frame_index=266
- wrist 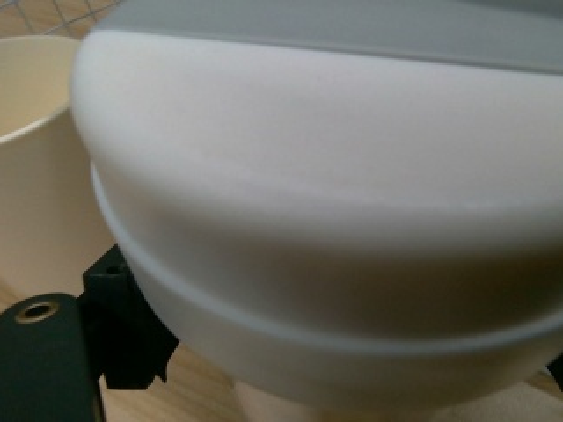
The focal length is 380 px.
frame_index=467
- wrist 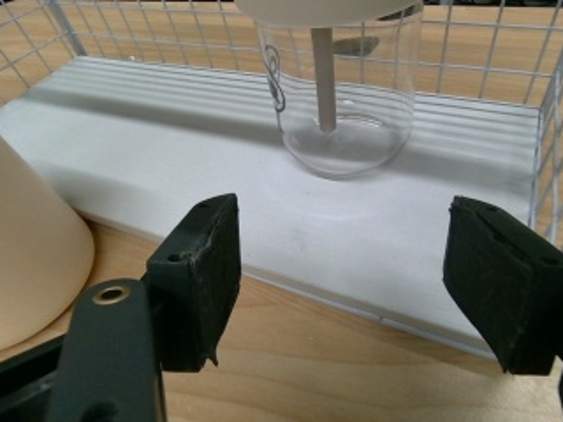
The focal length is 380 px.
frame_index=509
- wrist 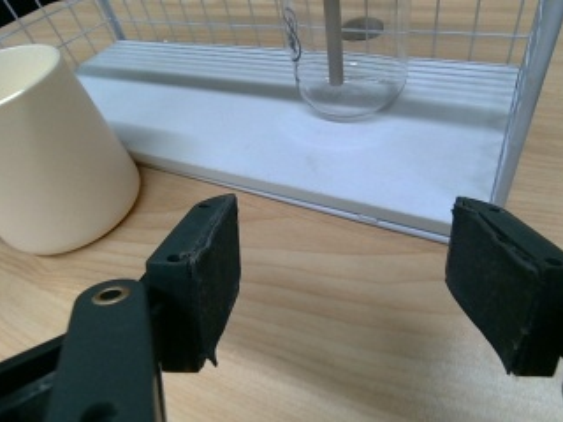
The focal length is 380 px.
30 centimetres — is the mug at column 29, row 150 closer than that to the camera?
yep
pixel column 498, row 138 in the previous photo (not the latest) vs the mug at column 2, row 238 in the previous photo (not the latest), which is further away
pixel column 498, row 138 in the previous photo (not the latest)
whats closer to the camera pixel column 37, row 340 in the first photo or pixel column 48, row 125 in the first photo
pixel column 37, row 340 in the first photo
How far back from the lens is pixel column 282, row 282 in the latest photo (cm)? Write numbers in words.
nineteen centimetres
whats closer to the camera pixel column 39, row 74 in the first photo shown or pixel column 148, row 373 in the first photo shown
pixel column 148, row 373 in the first photo shown
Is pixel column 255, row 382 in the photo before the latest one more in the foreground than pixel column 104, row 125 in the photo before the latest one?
yep
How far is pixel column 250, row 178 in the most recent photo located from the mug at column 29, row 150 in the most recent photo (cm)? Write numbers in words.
eleven centimetres
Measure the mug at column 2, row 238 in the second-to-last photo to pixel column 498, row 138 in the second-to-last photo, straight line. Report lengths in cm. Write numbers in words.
twenty-four centimetres
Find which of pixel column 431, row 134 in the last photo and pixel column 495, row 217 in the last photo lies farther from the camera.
pixel column 431, row 134 in the last photo
